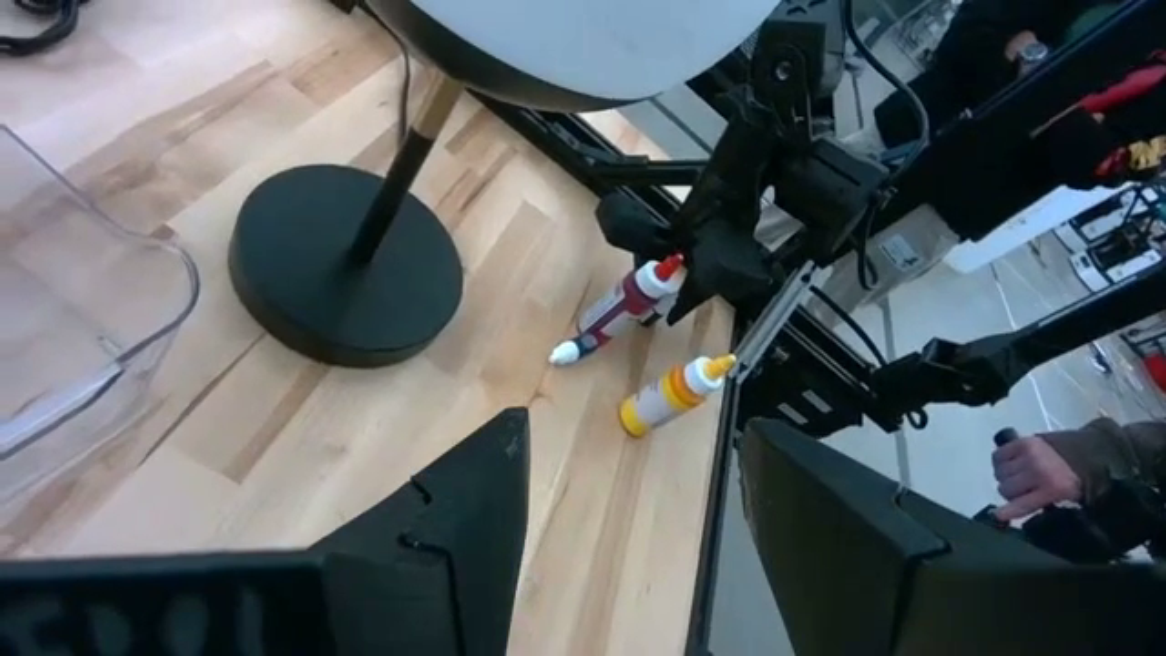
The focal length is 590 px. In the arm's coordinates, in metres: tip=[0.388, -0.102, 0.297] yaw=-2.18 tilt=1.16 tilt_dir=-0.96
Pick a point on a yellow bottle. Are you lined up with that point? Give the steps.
Yellow bottle: at (685, 385)
Where the gripper would land if lowered straight down: below the picture
Offset right in the picture ≈ 0.222 m
Offset up in the picture ≈ 0.203 m
Picture right, in the arm's axes = (cos(yaw), sin(yaw)) = (cos(-2.18), sin(-2.18)) = (-0.572, -0.820)
Picture up, in the arm's axes = (-sin(yaw), cos(yaw)) = (0.820, -0.572)
Move = offset right × picture right + offset up × picture up = 0.222 × (-0.572, -0.820) + 0.203 × (0.820, -0.572) = (0.039, -0.298) m
Target = tip + move = (0.388, -0.102) + (0.039, -0.298) = (0.427, -0.400) m
Distance to move = √(0.039² + (-0.298)²) = 0.301 m
Lined up (within 0.02 m)? 0.301 ≥ 0.02, so no
